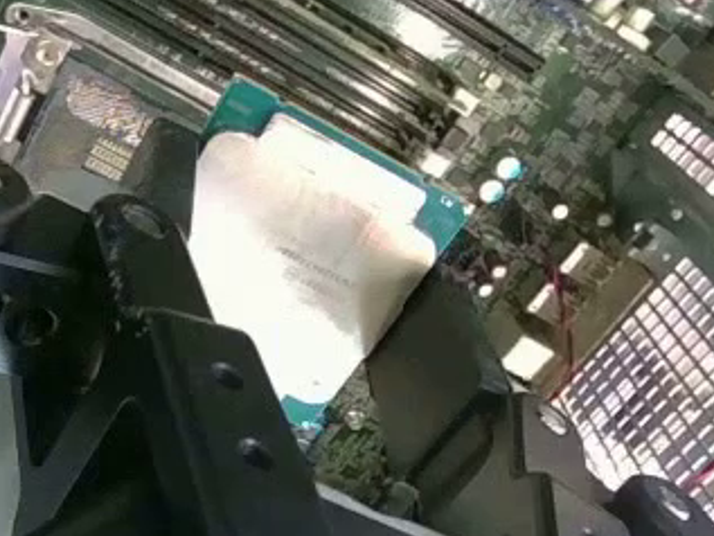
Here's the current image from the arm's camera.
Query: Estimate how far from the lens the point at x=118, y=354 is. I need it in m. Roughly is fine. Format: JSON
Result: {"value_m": 0.09}
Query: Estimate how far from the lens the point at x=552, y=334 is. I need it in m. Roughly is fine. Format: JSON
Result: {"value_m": 0.32}
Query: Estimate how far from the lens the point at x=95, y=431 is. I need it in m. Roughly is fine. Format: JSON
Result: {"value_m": 0.09}
